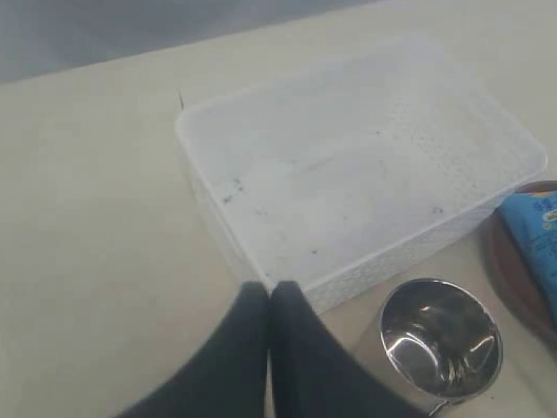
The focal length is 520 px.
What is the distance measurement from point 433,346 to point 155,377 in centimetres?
18.2

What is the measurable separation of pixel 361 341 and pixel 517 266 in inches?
5.54

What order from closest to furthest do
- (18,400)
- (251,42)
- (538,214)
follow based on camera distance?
(18,400) < (538,214) < (251,42)

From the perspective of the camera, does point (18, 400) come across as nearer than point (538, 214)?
Yes

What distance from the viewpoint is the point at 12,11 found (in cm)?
45.0

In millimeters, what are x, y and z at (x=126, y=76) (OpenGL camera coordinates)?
(-151, 131, -509)

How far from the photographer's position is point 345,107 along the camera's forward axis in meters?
0.43

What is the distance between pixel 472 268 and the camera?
0.40 m

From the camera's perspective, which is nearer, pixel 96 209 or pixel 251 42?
pixel 96 209

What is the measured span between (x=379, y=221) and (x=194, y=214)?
0.488 ft

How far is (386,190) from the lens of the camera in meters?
0.43

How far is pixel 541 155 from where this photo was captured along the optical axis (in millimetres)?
353

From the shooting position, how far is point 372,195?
1.410ft

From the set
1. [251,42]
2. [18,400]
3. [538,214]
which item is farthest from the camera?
[251,42]

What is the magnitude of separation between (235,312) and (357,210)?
1.080 feet

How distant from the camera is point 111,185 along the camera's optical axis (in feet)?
1.41

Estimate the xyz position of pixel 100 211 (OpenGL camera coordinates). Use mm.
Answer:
(-142, -2, -415)

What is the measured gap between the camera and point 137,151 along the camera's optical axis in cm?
45.3

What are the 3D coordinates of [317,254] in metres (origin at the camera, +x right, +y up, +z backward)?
(0.029, -0.035, -0.394)

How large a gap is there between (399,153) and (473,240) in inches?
3.84

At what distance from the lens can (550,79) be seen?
0.54 meters

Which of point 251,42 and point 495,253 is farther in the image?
point 251,42

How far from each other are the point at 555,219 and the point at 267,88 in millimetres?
227
